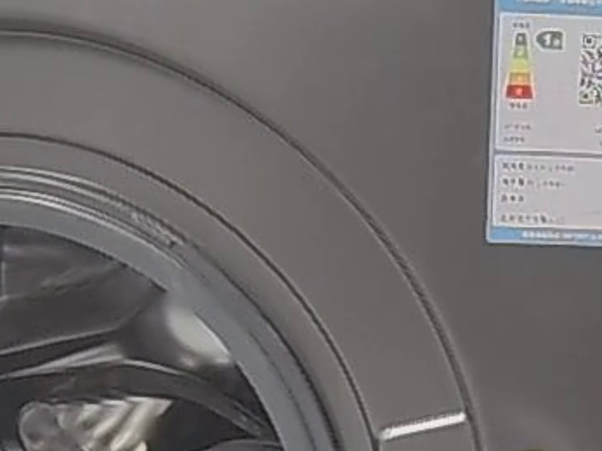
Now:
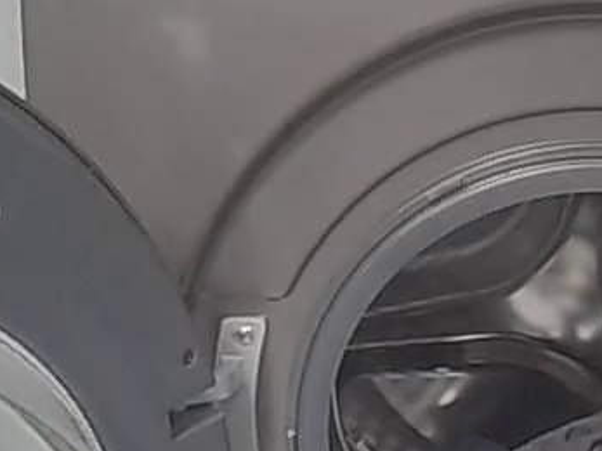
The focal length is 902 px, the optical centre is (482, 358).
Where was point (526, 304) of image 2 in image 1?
[181, 328]
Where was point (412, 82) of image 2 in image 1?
out of view
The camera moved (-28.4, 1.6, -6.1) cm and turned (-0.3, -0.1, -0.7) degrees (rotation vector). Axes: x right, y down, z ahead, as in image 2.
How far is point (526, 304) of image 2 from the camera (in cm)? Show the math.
In image 1: (181, 328)
Lens distortion: too large to triangulate
Depth by eye: about 76.4 cm
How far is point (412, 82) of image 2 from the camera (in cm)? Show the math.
In image 1: out of view, so can't triangulate
Depth by eye: about 42.2 cm
